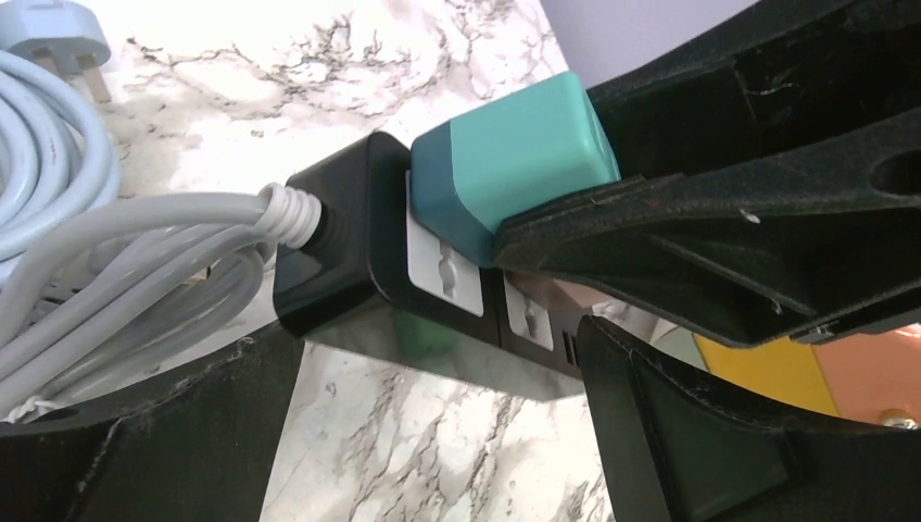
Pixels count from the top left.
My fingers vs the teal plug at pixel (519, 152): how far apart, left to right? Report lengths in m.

right: 0.019

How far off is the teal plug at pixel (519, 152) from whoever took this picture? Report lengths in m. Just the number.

0.103

